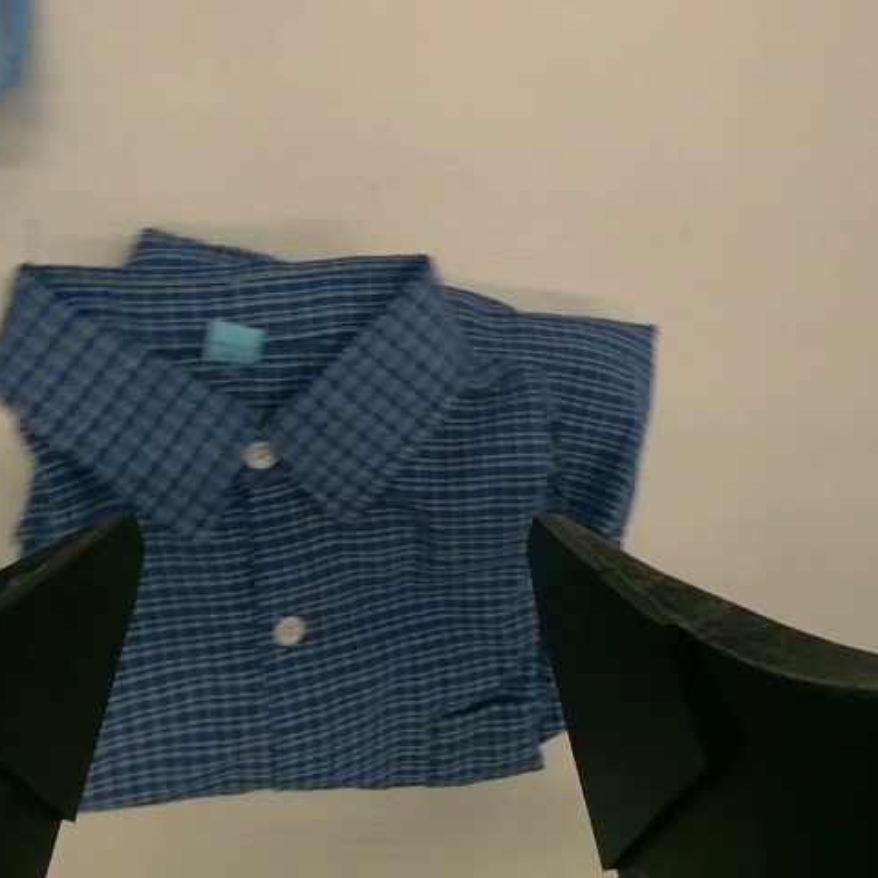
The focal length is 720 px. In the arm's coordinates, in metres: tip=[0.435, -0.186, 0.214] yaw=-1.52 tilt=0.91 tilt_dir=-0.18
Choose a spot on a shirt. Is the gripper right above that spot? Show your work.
Shirt: pixel (333, 494)
Spot straight below the gripper: (249, 485)
Gap right in the picture: about 0.033 m
Gap up in the picture: about -0.005 m
Picture right, in the arm's axes = (cos(yaw), sin(yaw)) = (cos(-1.52), sin(-1.52)) = (0.051, -0.999)
Picture up, in the arm's axes = (-sin(yaw), cos(yaw)) = (0.999, 0.051)
Move = gap right * picture right + gap up * picture up = 0.033 * (0.051, -0.999) + (-0.005) * (0.999, 0.051) = (-0.003, -0.033) m
New position = tip + move = (0.435, -0.186) + (-0.003, -0.033) = (0.432, -0.219) m
Distance to move = sqrt((-0.003)^2 + (-0.033)^2) = 0.033 m
Lined up (within 0.02 m)? 0.033 >= 0.02, so no
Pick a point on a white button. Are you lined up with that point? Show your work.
White button: pixel (289, 630)
Spot straight below the gripper: (249, 485)
Gap right in the picture: about 0.019 m
Gap up in the picture: about -0.064 m
Picture right, in the arm's axes = (cos(yaw), sin(yaw)) = (cos(-1.52), sin(-1.52)) = (0.051, -0.999)
Picture up, in the arm's axes = (-sin(yaw), cos(yaw)) = (0.999, 0.051)
Move = gap right * picture right + gap up * picture up = 0.019 * (0.051, -0.999) + (-0.064) * (0.999, 0.051) = (-0.063, -0.022) m
New position = tip + move = (0.435, -0.186) + (-0.063, -0.022) = (0.372, -0.208) m
Distance to move = sqrt((-0.063)^2 + (-0.022)^2) = 0.067 m
Lined up (within 0.02 m)? 0.067 >= 0.02, so no
